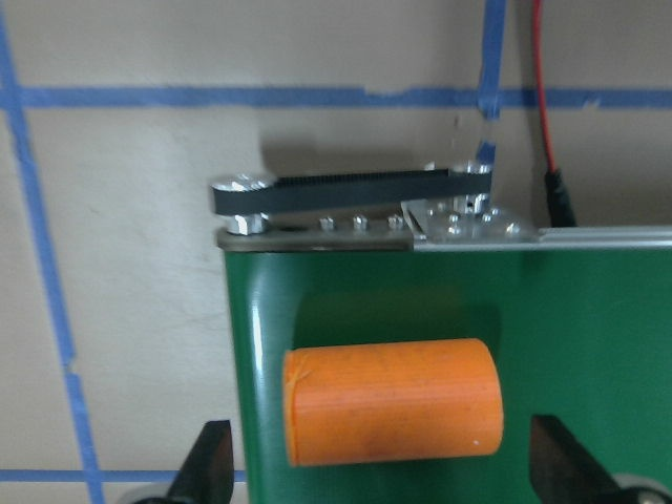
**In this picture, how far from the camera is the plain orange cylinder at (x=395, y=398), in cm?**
18.6cm

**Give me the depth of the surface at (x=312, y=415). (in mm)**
185mm

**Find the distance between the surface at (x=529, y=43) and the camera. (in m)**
0.238m

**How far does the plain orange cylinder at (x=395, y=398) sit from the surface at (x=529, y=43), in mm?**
181mm

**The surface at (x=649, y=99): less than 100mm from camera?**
no

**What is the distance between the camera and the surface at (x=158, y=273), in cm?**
27.6cm

